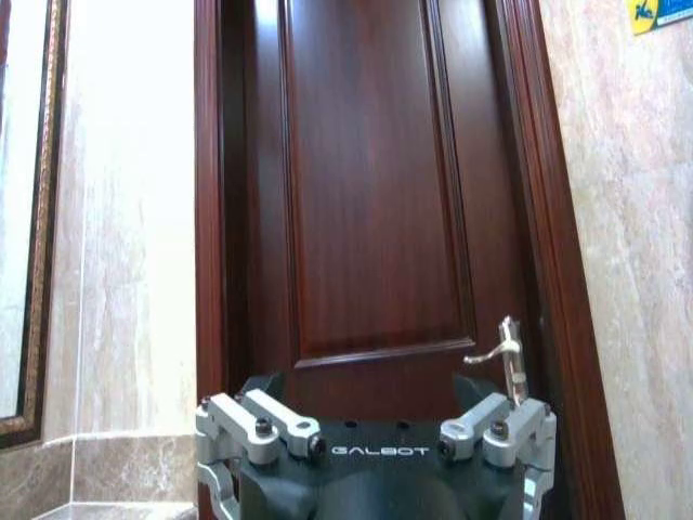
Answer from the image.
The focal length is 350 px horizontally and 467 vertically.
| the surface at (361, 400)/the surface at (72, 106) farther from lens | the surface at (72, 106) |
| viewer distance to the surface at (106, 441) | 0.899 m |
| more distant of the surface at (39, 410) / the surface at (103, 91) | the surface at (103, 91) |
